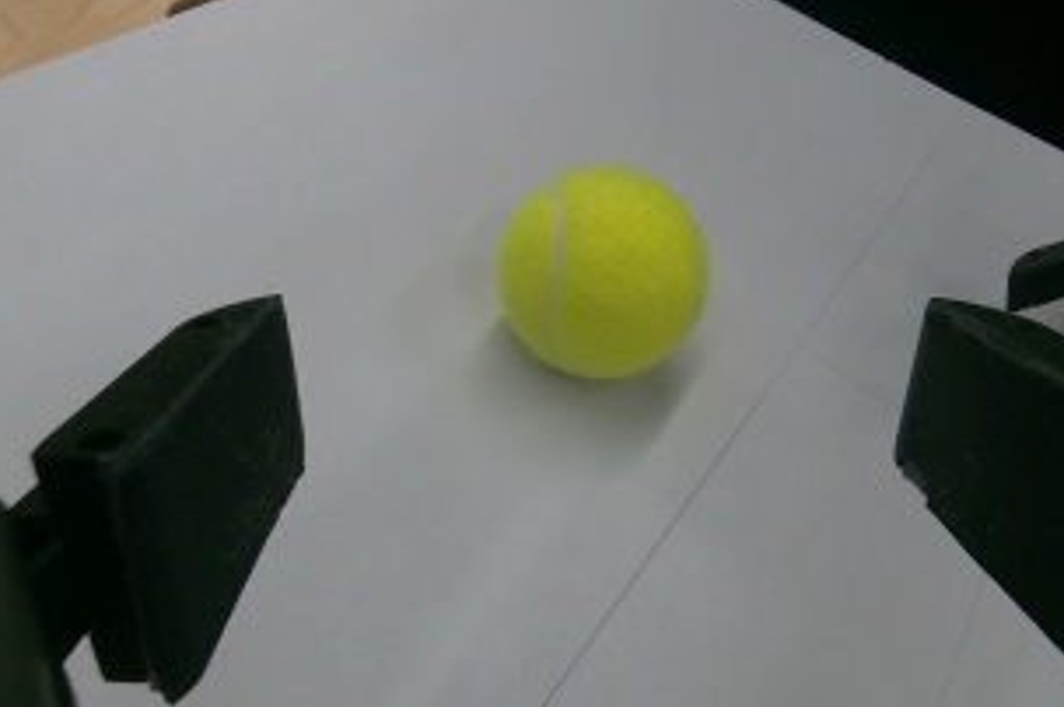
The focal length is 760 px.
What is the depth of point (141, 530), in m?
0.068
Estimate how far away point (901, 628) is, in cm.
23.3
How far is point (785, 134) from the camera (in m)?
0.383
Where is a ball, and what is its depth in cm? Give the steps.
Position in the image: (603, 271)
Edges: (498, 274), (708, 274)
Apparent size = 708 - 498 = 210 px
Real size ≈ 6.4 cm
Depth = focal length · real size / apparent size = 760 · 6.4 / 210 = 23.2 cm
